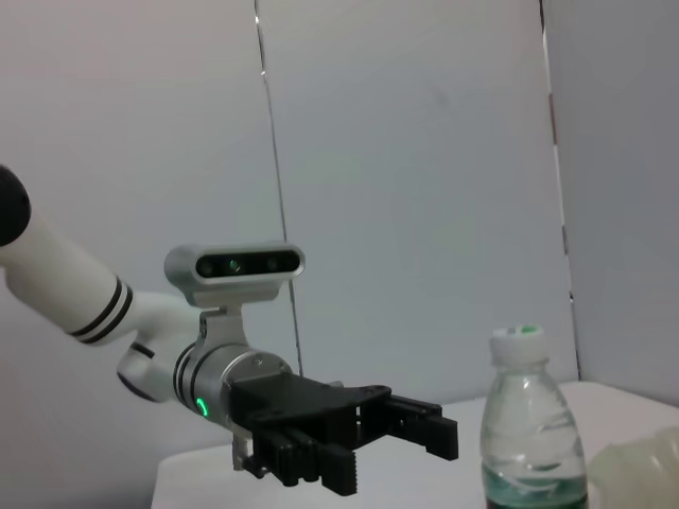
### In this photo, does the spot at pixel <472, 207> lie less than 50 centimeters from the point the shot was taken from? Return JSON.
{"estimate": false}

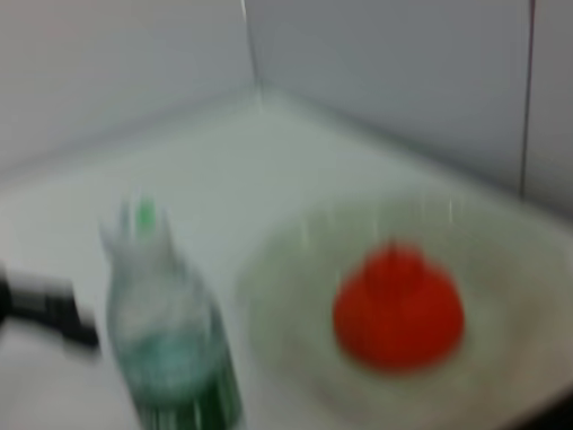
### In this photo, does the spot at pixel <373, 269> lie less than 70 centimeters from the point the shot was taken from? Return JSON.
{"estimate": true}

